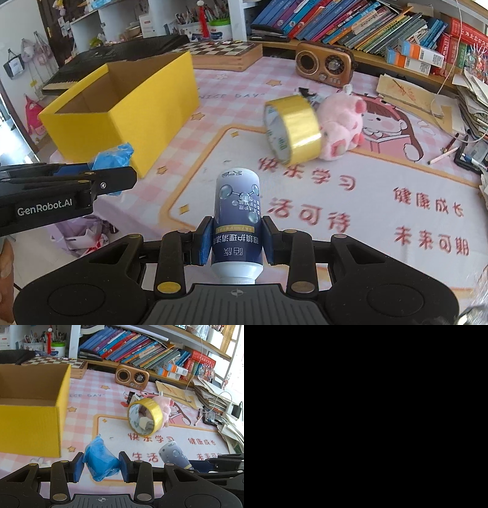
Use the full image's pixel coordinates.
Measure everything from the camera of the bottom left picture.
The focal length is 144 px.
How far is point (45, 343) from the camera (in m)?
0.731
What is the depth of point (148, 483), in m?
0.071
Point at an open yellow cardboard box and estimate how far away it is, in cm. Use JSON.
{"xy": [11, 408], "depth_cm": 17.7}
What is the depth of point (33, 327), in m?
0.755
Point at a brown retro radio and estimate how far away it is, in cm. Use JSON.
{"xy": [132, 377], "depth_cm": 54.6}
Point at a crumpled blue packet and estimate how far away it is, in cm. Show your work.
Position in the image: (100, 460)
Edge pixels: (88, 469), (110, 452)
Size in the image = √((110 - 88)² + (469 - 452)²) = 28 px
Real size ≈ 2.7 cm
Distance from the camera = focal length × real size / size in the image = 144 × 2.7 / 28 = 13.9 cm
